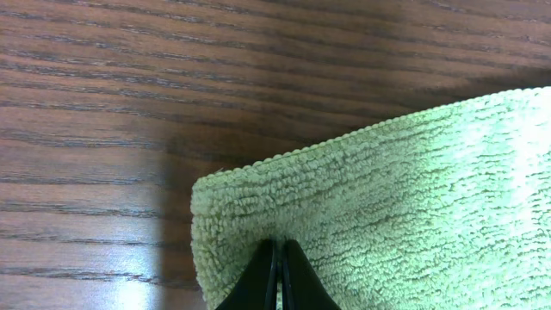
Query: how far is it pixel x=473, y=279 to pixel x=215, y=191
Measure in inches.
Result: 4.0
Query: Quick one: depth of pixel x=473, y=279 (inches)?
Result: 4.1
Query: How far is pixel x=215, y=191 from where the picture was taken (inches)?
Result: 3.5
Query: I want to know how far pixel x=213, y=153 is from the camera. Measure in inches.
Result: 3.7
